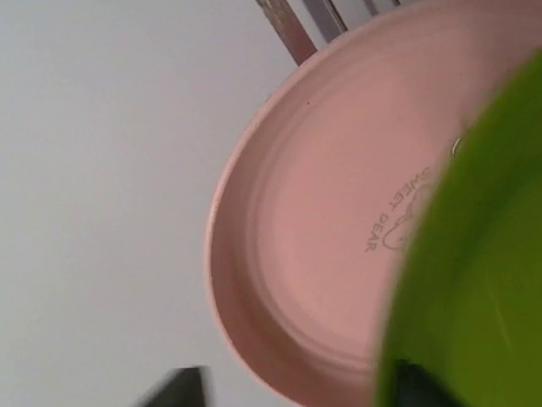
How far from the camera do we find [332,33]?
0.952 feet

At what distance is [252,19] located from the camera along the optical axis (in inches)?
11.23

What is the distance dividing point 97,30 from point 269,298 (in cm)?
17.4

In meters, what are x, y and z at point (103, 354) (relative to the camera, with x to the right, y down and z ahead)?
(-0.117, 0.106, 0.348)

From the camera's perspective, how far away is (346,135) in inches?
6.99

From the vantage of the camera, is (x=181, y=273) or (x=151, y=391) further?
(x=181, y=273)

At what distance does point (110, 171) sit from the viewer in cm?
30.2

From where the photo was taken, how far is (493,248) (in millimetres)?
110

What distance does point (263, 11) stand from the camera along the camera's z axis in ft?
0.914

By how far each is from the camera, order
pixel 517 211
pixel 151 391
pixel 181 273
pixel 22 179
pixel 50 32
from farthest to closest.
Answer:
pixel 181 273 > pixel 22 179 > pixel 50 32 > pixel 517 211 > pixel 151 391

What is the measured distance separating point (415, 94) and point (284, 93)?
0.047 m

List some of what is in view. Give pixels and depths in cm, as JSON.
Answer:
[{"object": "pink plate", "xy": [317, 226], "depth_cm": 20.2}]

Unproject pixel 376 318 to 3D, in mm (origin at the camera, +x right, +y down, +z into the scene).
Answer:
(49, 54, 227)

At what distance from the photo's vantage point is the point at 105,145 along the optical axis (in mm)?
296

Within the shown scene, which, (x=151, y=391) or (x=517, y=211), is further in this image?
(x=517, y=211)

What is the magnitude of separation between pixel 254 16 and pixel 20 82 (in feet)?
0.438

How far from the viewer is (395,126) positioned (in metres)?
0.176

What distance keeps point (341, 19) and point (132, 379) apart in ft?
0.934
